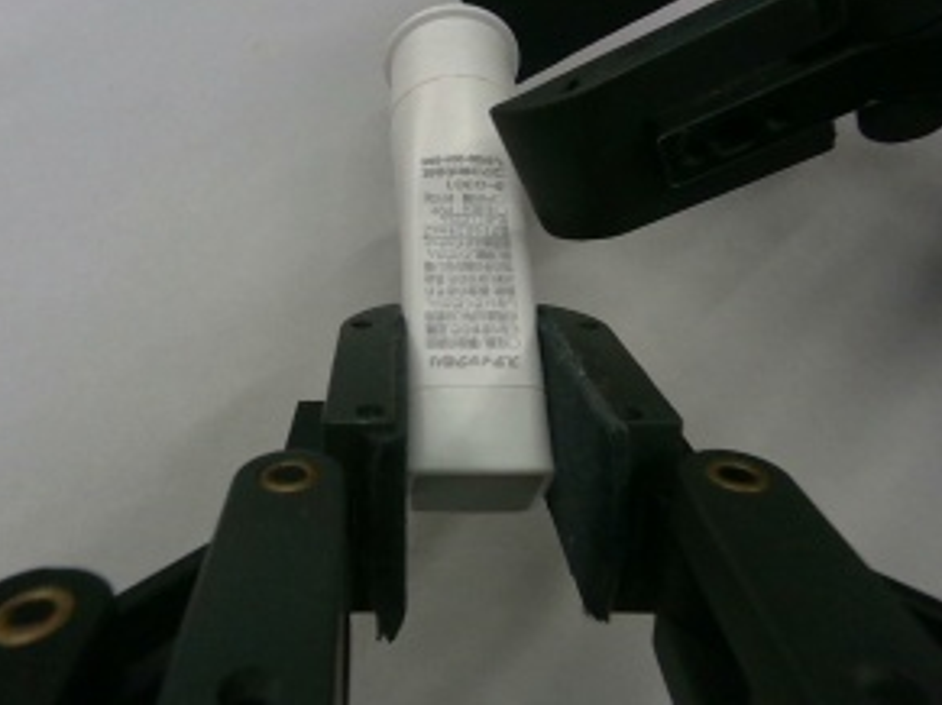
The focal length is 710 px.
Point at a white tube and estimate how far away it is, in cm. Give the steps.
Location: (461, 276)
Edge pixels: (403, 261), (526, 254)
Size in pixels = √((526 - 403)² + (261 - 254)²) = 123 px
Actual size ≈ 1.6 cm
Depth = focal length × actual size / size in pixels = 710 × 1.6 / 123 = 9.2 cm
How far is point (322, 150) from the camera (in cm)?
18.2
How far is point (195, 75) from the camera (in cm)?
19.8
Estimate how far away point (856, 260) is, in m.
0.169
